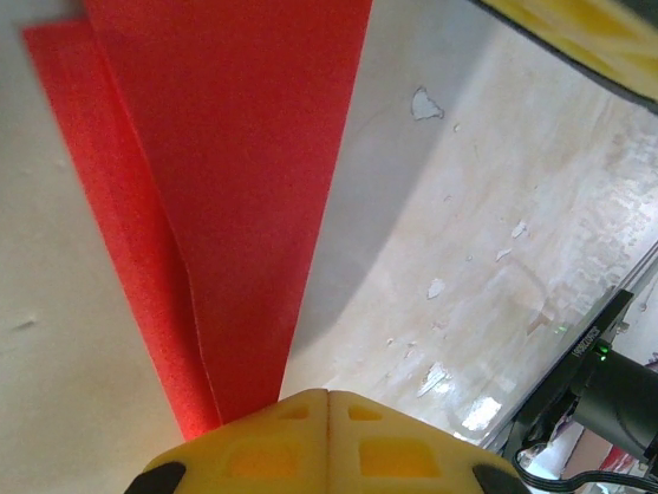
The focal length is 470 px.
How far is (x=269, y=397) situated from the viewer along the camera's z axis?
8.4cm

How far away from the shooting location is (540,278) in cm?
19.8

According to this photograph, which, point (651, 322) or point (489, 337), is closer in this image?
point (489, 337)

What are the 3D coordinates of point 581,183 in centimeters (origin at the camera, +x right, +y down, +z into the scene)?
(10.0, -2.5, 18.4)

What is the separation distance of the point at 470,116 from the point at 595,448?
2.884ft

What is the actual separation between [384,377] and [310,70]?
90 mm

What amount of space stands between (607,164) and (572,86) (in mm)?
81

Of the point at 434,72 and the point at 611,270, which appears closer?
the point at 434,72

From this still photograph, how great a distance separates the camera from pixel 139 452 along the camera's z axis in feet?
0.24

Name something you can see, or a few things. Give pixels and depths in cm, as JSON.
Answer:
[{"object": "paper", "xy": [236, 170], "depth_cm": 6.1}]

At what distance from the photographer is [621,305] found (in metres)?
0.39

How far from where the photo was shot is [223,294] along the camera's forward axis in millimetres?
67

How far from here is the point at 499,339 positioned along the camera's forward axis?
193 mm

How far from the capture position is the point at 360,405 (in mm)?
84

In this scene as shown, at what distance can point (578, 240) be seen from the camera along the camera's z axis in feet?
0.71

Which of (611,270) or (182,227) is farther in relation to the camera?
(611,270)

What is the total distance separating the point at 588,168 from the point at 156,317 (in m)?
0.18

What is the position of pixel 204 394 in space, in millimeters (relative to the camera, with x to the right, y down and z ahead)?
(-20, 23, 74)
